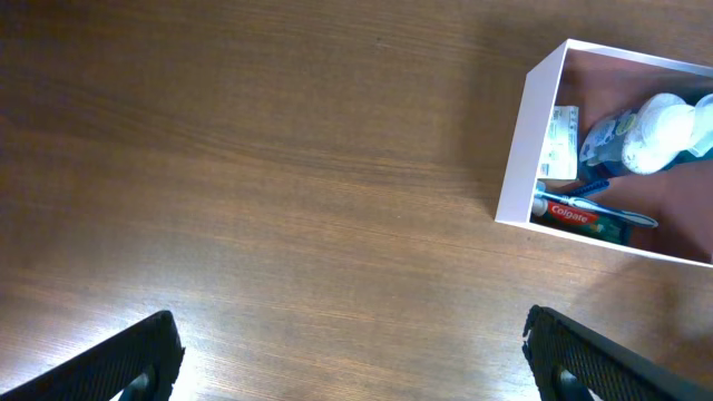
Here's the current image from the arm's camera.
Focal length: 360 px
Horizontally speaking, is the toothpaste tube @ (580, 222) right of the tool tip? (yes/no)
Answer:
yes
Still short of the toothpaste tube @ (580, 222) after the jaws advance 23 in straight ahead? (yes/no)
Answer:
no
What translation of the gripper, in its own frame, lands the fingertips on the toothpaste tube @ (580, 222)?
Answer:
right: 10.5 in, down: 5.6 in, forward: 12.2 in
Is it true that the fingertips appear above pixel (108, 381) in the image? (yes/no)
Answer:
yes
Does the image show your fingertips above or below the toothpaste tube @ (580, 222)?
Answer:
below
